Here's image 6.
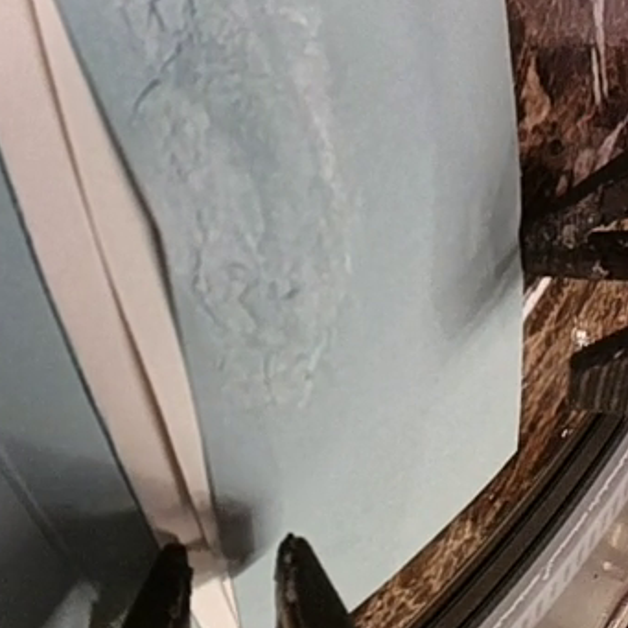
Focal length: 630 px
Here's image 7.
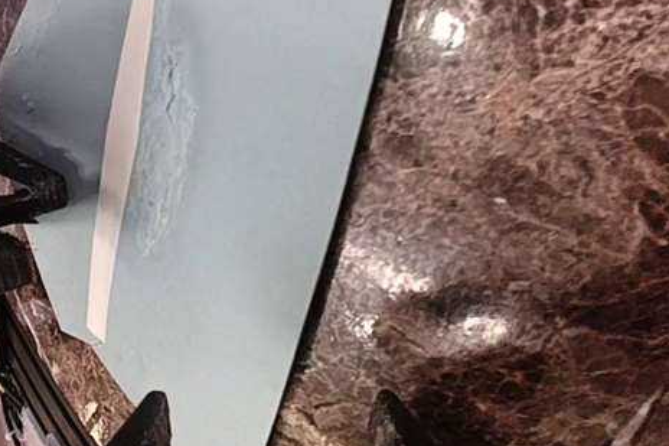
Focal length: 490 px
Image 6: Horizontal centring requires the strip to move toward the right.
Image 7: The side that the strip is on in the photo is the left.
